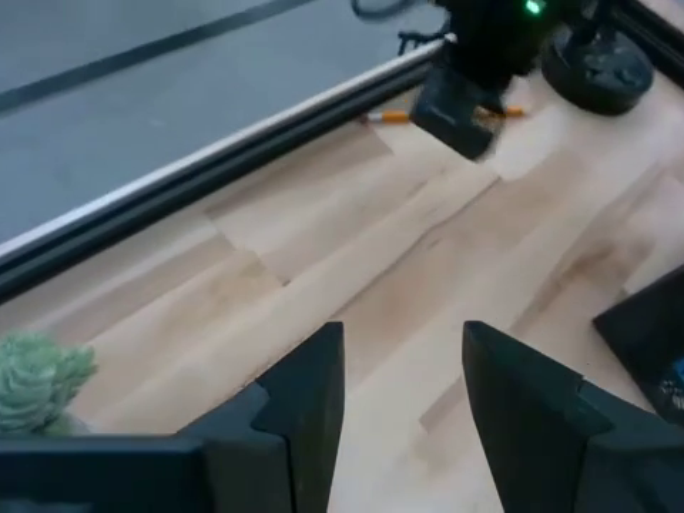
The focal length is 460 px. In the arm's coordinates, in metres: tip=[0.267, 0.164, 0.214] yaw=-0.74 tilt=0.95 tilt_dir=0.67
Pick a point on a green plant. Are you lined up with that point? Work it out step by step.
Green plant: pixel (3, 396)
Where the gripper would land if it went straight down: (304, 477)
Error right in the image ≈ -0.122 m
Error up in the image ≈ 0.005 m
Image right, in the arm's axes = (cos(yaw), sin(yaw)) = (cos(-0.74), sin(-0.74)) = (0.738, -0.674)
Image up, in the arm's axes = (-sin(yaw), cos(yaw)) = (0.674, 0.738)
Move = error right × image right + error up × image up = -0.122 × (0.738, -0.674) + 0.005 × (0.674, 0.738) = (-0.087, 0.086) m
New position = tip + move = (0.267, 0.164) + (-0.087, 0.086) = (0.180, 0.250) m
Length of the move = √((-0.087)² + 0.086²) = 0.122 m
Lined up (within 0.02 m)? 0.122 ≥ 0.02, so no
